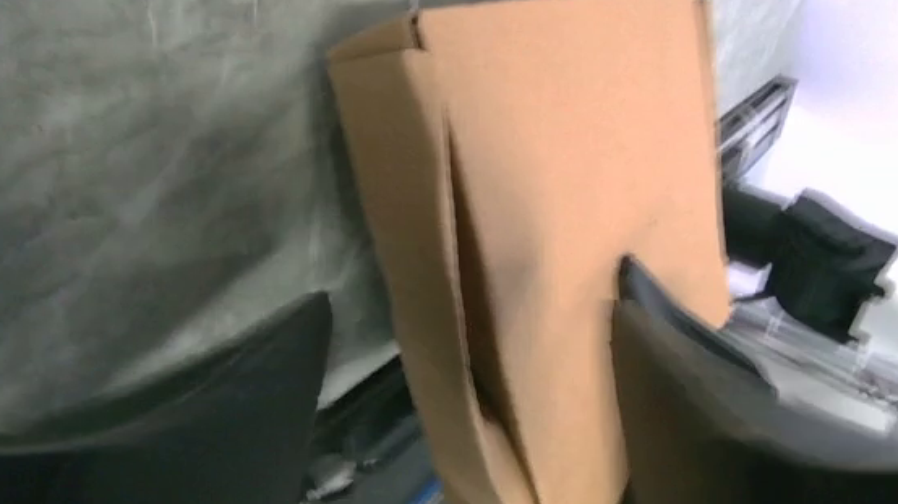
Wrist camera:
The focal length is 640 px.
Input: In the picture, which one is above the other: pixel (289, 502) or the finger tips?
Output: The finger tips appear above pixel (289, 502) in the picture.
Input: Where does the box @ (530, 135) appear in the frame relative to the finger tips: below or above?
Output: In the frame, the box @ (530, 135) is above the finger tips.
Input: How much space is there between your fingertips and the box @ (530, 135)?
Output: Distance is 5.0 centimeters.
